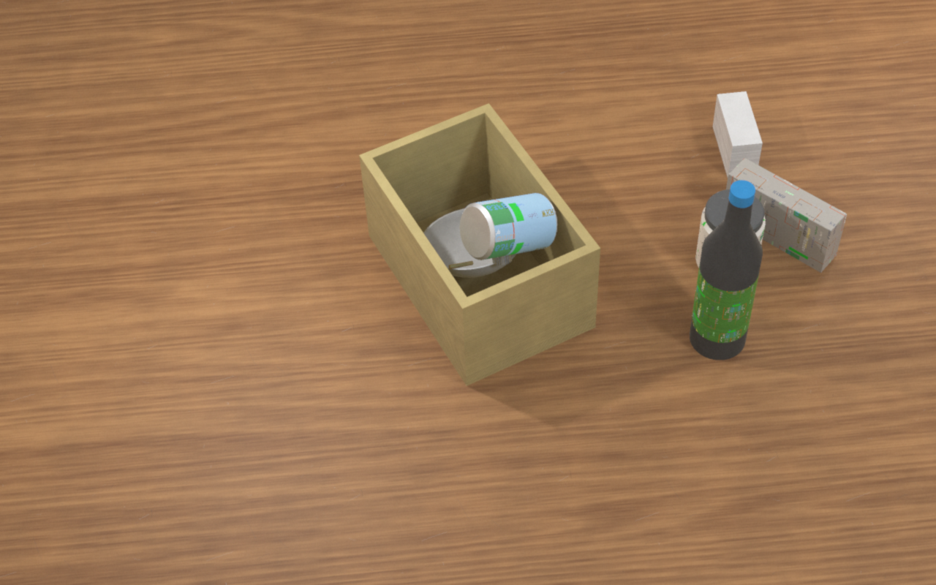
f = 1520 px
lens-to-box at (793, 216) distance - 209 centimeters.
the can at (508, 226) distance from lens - 193 centimeters.
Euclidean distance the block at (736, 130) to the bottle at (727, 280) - 38 centimeters.
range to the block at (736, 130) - 220 centimeters.
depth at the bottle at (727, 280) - 190 centimeters.
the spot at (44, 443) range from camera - 199 centimeters.
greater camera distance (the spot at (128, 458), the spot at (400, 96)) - The spot at (400, 96).
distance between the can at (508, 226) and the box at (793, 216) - 43 centimeters.
